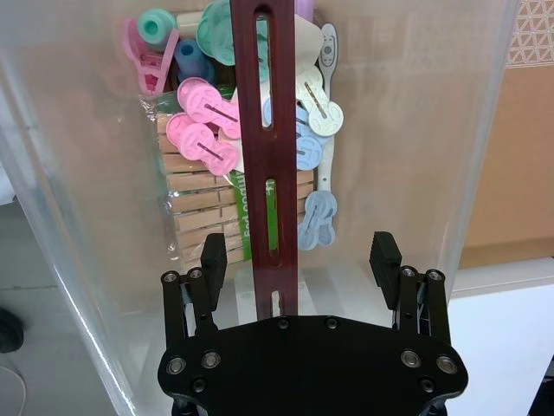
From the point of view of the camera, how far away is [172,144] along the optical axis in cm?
24.9

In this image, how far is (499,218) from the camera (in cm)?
36.9

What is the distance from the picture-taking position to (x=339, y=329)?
121 millimetres

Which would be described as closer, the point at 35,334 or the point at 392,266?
the point at 392,266

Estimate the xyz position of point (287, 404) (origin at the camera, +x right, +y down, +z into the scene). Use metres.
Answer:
(0.004, 0.057, 0.097)

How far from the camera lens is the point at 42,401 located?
43.13 inches

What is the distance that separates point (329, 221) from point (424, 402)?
0.689 feet

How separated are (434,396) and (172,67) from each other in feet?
0.784

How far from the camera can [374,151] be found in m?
0.311

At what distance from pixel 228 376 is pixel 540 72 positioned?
0.358 meters

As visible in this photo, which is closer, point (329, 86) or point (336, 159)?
point (329, 86)

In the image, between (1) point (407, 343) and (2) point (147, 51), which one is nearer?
(1) point (407, 343)

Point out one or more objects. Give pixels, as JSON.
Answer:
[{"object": "bar", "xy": [275, 217]}, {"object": "basket wall", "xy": [415, 130]}]

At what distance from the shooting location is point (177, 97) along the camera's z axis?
234 mm

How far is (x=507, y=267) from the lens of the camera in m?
0.397

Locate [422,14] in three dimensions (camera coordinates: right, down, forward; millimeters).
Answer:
(114, -150, 260)

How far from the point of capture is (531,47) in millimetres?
286

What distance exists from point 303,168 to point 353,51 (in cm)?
10.3
